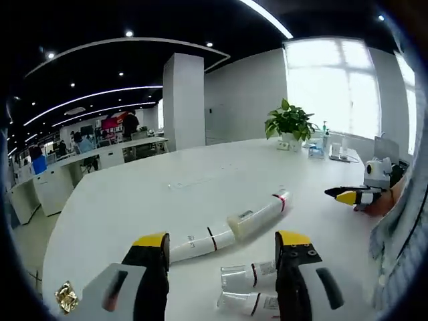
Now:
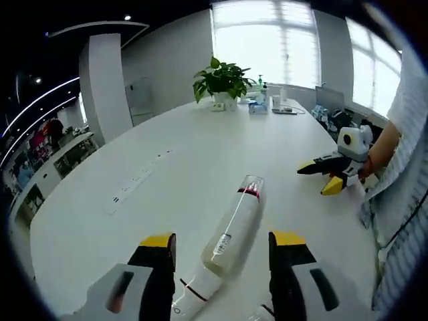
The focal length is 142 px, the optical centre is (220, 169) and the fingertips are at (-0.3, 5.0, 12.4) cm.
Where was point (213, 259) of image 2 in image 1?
[235, 220]
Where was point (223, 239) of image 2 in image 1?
[247, 212]
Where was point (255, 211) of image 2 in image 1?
[275, 213]
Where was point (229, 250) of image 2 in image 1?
[246, 226]
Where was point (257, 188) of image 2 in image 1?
[285, 197]
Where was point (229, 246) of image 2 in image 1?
[248, 222]
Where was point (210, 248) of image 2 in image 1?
[236, 214]
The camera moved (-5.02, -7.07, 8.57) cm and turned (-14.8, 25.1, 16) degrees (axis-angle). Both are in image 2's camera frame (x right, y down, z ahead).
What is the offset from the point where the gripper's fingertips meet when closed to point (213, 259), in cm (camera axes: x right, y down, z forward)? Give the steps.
Match in image 1: (235, 220)
Lens distortion: too large to triangulate
Depth by eye ~ 13.6 cm
Right of the camera ~ -0.7 cm
Down from the camera ~ 10.2 cm
From the fingertips = (right, down, depth) - fingertips = (-0.7, 10.2, 13.6) - (-0.3, 5.0, 12.4) = (-0.4, 5.2, 1.2) cm
Between the fingers? no
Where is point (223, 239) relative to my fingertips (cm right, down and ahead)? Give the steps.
Match in image 1: (247, 212)
Lens distortion: small
With the camera's turn undone = (247, 212) rotated by (14.8, -25.1, -16) degrees = (190, 174)
Disparity in y = 174 - 239 = -65 px
Pixels from centre = 174 - 169 = 5 px
Depth = (focal length * move down - pixels from centre * move ahead) / disparity = (142 * (-7.07) - 5 * 8.57) / (-65) = (-1003.94 - 42.85) / (-65) = -1046.79 / (-65) = 16.1 cm
Right of the camera ~ 0.4 cm
Down from the camera ~ 8.7 cm
From the fingertips = (right, down, depth) - fingertips = (0.4, 8.7, 16.1) - (-0.3, 5.0, 12.4) = (0.7, 3.7, 3.7) cm
Between the fingers? no
